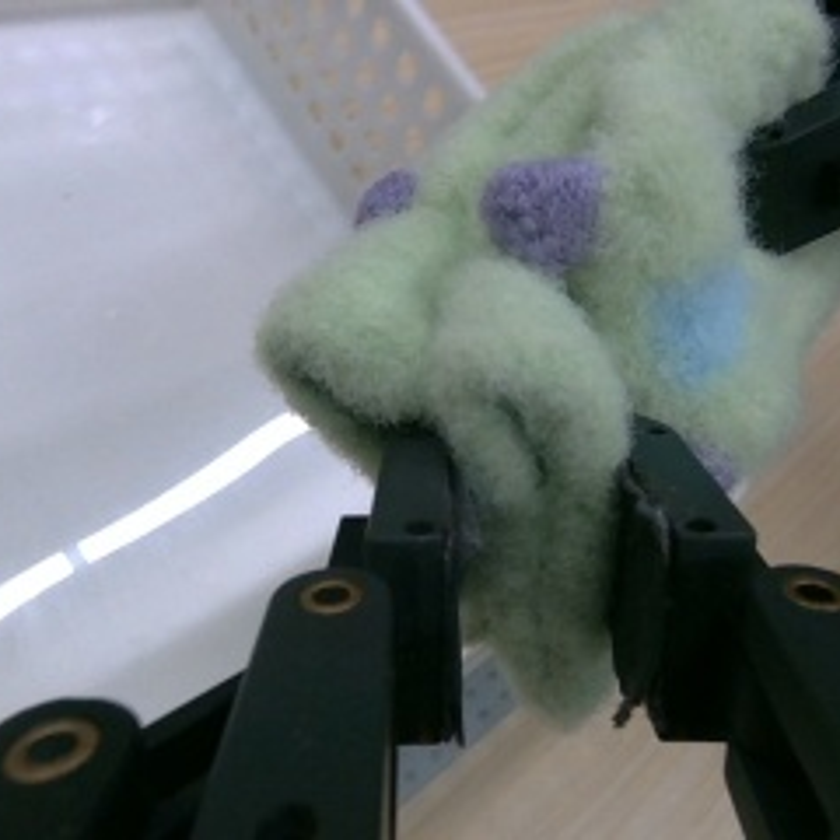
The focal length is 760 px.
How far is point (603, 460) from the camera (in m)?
0.088
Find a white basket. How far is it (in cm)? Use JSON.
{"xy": [36, 190], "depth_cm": 24.4}
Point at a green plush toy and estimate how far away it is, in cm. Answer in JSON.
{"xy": [551, 295], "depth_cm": 9.1}
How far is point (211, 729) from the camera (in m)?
0.067
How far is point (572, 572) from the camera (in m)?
0.092
